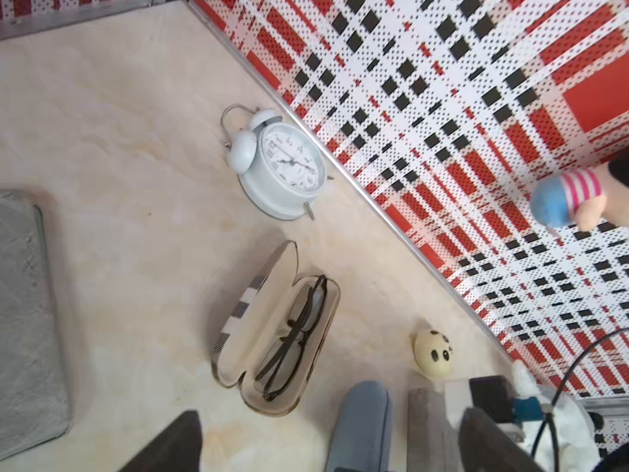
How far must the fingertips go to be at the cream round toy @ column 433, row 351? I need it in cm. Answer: 40.9
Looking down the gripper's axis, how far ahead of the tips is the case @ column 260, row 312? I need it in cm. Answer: 19.5
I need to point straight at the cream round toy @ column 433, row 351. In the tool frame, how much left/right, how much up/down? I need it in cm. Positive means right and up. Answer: (16.1, -24.5)
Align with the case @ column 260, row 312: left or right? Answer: left
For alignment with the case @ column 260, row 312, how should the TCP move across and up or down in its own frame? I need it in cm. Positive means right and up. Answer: (-7.1, -10.6)
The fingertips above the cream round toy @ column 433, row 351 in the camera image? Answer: no
